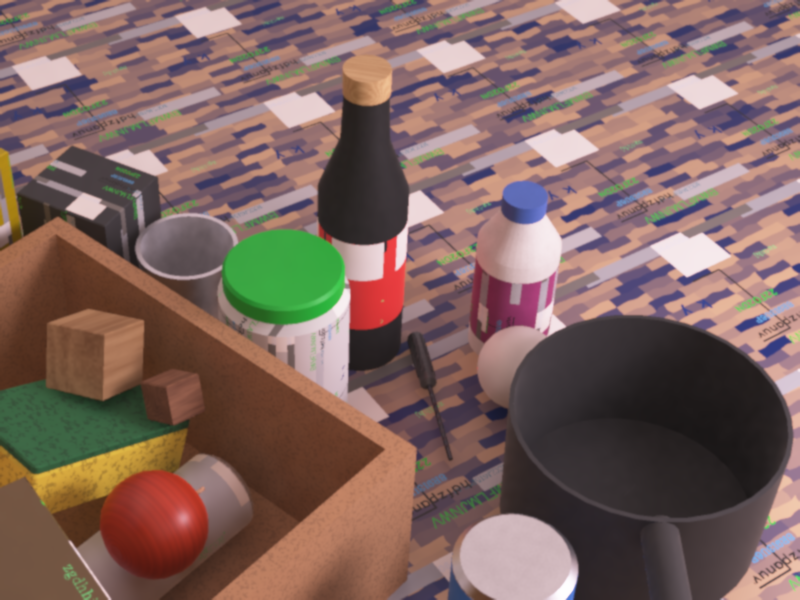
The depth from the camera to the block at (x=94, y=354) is 886 millimeters.
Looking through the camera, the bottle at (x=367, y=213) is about 962 millimeters away.
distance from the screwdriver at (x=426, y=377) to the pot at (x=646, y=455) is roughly 157 millimeters
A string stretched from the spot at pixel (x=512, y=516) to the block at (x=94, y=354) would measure 264 millimeters.
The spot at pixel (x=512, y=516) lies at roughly 809 millimeters from the camera.
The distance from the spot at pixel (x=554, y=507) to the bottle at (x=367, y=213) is 224 millimeters.
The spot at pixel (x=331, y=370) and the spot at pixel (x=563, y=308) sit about 239 millimeters from each other.
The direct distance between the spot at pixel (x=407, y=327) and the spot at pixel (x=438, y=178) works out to 178 millimeters.
